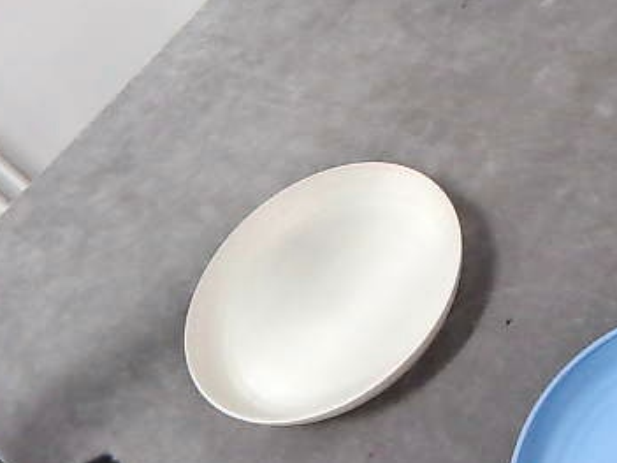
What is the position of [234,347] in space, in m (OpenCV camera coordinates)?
(-0.049, 0.077, 0.531)

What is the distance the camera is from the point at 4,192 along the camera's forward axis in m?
1.440

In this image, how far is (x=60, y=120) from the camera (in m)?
1.431

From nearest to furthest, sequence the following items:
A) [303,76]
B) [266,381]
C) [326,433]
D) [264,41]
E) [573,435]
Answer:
[573,435]
[326,433]
[266,381]
[303,76]
[264,41]

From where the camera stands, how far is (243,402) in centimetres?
49.2

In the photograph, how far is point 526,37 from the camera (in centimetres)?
59.5

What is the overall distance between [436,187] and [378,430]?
15.9 centimetres

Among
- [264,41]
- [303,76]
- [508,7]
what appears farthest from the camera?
[264,41]

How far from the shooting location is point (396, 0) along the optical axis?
712mm

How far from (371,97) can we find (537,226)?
21.5 cm

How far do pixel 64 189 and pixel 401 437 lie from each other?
472 millimetres

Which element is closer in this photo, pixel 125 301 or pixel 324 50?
pixel 125 301

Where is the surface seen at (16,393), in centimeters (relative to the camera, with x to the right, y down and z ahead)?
(-22.0, 12.4, 63.2)

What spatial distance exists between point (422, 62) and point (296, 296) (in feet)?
0.743

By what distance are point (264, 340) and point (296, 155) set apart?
0.178m

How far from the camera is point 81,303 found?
663 mm

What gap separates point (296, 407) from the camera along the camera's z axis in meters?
0.475

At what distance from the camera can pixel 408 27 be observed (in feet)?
2.226

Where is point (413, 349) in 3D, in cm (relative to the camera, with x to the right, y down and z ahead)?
(5.8, 6.6, 43.6)

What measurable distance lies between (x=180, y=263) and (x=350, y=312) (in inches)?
7.09

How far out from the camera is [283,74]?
727mm

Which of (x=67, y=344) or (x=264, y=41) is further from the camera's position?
(x=264, y=41)

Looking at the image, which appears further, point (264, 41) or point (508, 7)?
point (264, 41)
